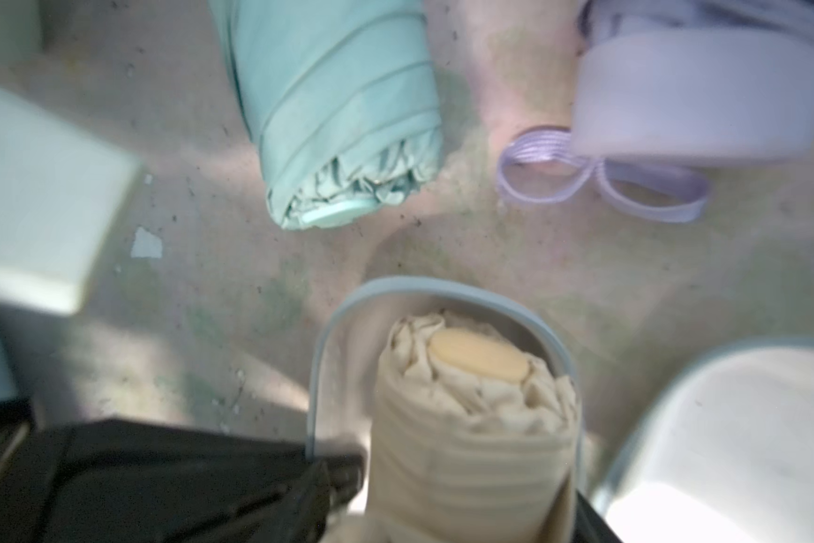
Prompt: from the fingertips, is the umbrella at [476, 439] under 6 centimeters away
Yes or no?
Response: Yes

